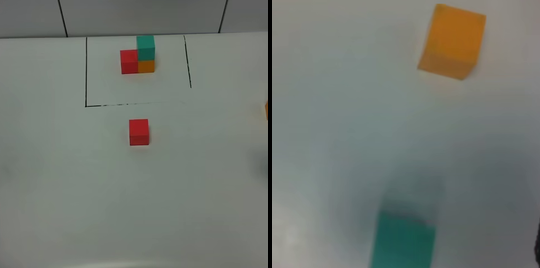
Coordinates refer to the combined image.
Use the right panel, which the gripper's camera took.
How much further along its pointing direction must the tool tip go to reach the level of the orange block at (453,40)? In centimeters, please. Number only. 18.8
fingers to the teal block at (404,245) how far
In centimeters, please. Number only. 14.9
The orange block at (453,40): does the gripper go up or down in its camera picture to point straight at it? up
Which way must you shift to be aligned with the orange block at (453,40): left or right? right
